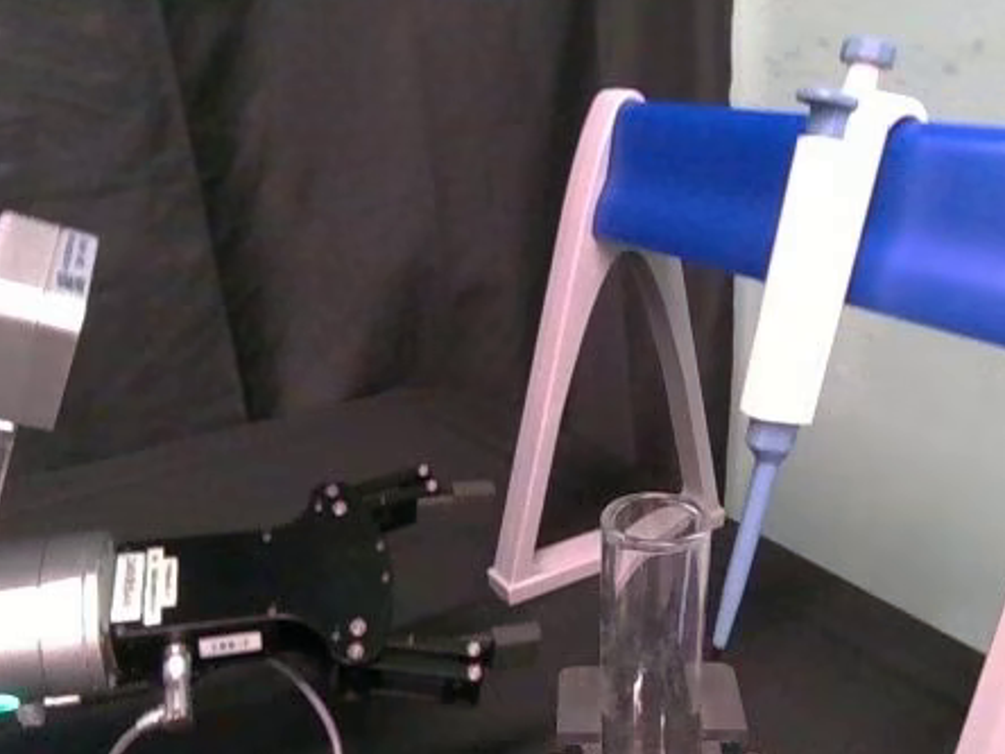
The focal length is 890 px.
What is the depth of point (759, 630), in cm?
48.4
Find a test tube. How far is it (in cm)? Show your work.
Pixel: (648, 737)
Opposite edges: (605, 683), (698, 683)
Apparent span = 698 − 605 = 93 px
Real span ≈ 1.5 cm
Distance = focal length × real span ÷ apparent span = 890 × 1.5 ÷ 93 = 14.4 cm
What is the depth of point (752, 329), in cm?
93.7
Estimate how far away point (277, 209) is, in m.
0.71
